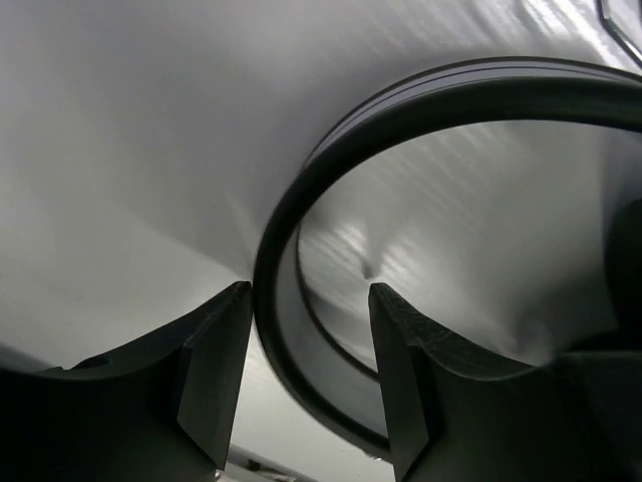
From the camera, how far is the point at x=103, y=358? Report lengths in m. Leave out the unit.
0.079
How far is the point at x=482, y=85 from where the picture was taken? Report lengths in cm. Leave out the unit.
8.4
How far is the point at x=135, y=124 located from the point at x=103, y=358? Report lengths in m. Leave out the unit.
0.075
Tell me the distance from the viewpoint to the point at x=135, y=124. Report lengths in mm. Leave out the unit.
121
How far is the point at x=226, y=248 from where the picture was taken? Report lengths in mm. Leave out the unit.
147
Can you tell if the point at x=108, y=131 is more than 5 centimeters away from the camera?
yes
